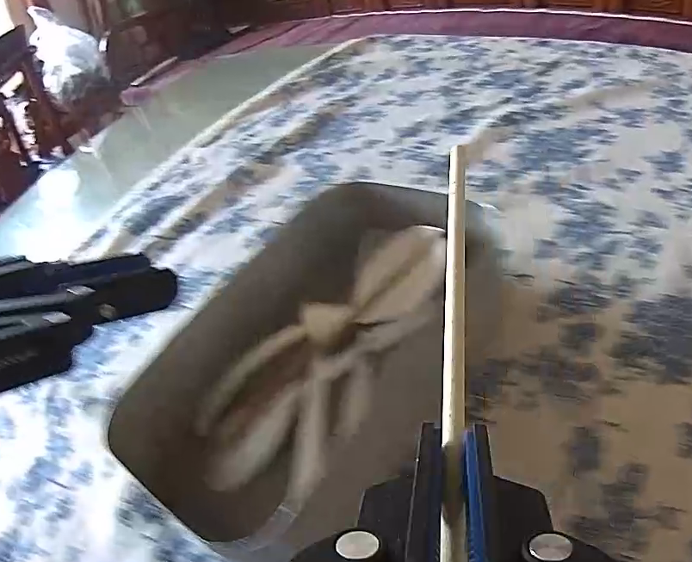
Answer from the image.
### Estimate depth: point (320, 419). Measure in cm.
24.7 centimeters

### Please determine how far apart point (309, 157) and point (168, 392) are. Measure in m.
0.291 meters

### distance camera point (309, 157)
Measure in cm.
49.2 centimeters

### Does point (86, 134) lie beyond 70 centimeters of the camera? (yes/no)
yes

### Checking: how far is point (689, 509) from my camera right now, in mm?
167 millimeters

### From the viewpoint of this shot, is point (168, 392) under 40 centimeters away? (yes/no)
yes

